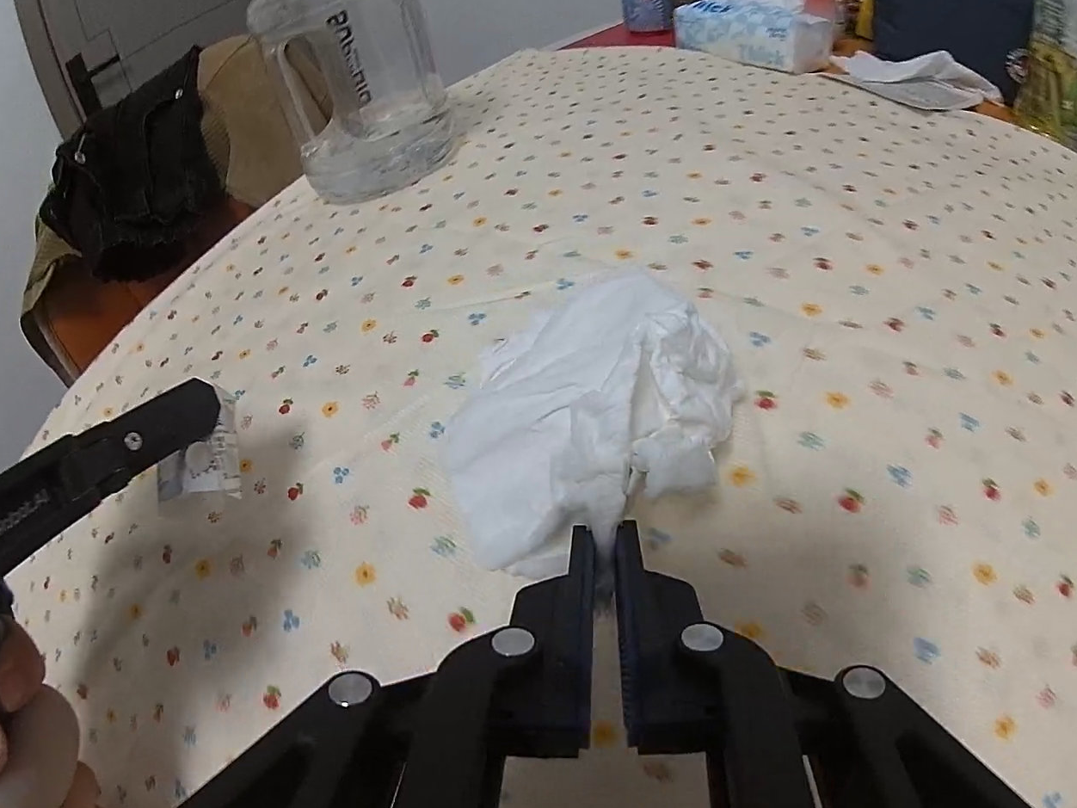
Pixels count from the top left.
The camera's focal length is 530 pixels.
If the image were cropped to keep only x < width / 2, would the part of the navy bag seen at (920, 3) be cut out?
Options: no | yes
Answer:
yes
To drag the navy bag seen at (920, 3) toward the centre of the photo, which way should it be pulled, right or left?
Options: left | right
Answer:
left
